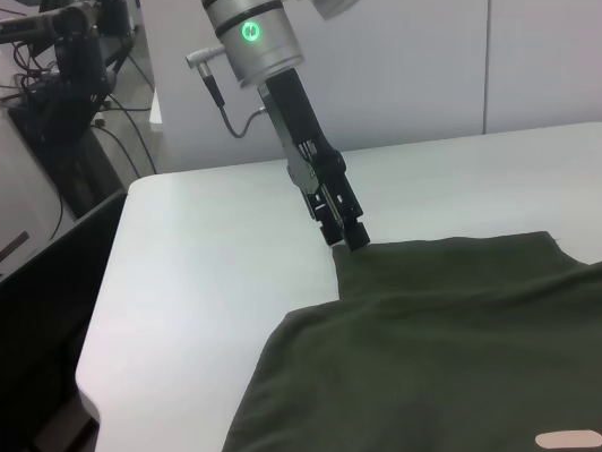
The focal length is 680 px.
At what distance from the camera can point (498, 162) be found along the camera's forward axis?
0.758m

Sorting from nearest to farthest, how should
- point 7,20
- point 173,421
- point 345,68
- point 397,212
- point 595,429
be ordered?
point 595,429, point 173,421, point 397,212, point 345,68, point 7,20

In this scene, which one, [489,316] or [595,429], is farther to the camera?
[489,316]

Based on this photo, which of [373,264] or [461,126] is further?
[461,126]

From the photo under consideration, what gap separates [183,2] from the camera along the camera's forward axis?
2.564 ft

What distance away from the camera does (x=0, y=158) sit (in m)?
1.758

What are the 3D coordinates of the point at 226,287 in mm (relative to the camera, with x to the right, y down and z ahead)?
(-62, 51, 573)

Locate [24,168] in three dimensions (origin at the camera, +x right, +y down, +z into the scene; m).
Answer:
(-0.715, -0.149, 1.803)

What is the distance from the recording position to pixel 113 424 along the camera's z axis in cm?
43.7

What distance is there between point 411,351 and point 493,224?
216mm

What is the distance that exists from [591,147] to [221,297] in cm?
47.0

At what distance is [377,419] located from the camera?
39.7 centimetres

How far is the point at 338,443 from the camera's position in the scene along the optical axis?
38.2 centimetres

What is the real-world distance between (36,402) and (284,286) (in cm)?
32.5

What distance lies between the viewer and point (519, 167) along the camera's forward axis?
2.434 feet

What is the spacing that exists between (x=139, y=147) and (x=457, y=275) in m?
1.726

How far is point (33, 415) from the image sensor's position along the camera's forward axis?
712 millimetres

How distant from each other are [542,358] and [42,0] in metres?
1.668

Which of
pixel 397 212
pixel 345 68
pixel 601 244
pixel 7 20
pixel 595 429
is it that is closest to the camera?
pixel 595 429

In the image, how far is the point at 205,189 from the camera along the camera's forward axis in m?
0.771

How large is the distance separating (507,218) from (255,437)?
1.132 feet

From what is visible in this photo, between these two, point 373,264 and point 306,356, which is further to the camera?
point 373,264

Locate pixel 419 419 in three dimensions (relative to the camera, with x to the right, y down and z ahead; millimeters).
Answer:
(68, 111, 394)
